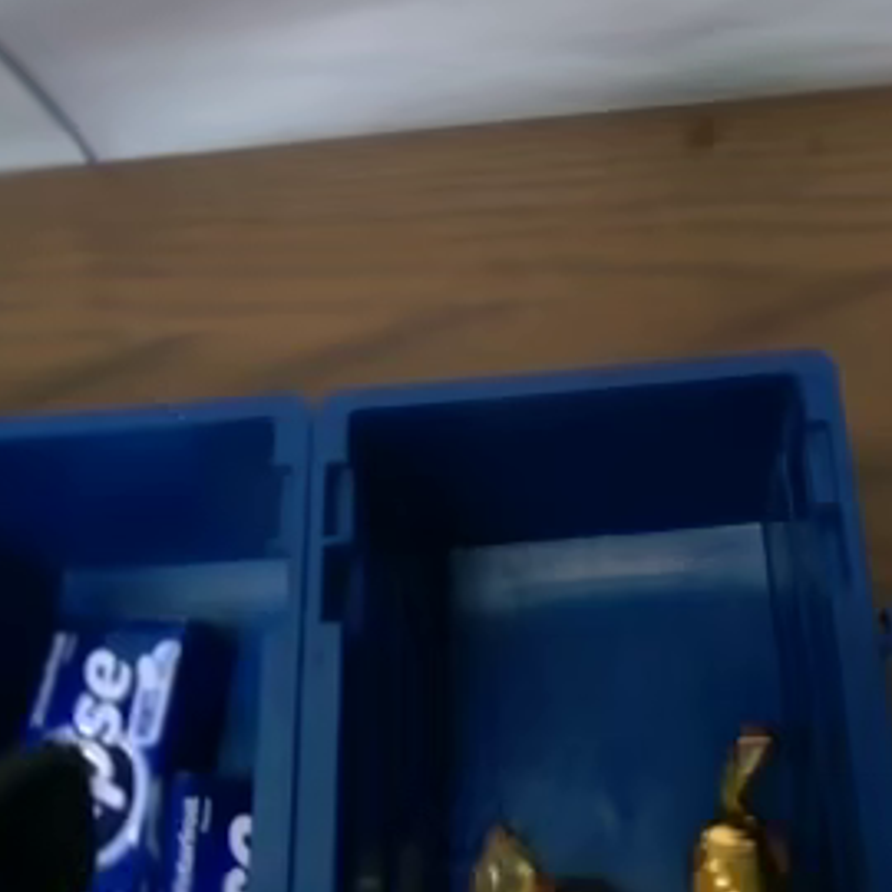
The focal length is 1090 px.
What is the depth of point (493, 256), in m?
0.32
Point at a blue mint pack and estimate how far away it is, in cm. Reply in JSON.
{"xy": [133, 675], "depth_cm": 23.9}
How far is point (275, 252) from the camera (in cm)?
32.0
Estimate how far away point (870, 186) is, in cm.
31.9
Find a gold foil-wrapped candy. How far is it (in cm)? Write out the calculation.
Position in the image: (735, 883)
Edges: (694, 870), (776, 864)
Size in pixels = √((776 - 694)² + (870 - 864)²) = 82 px
Real size ≈ 1.8 cm
Distance = focal length · real size / size in pixels = 1090 · 1.8 / 82 = 23.9 cm
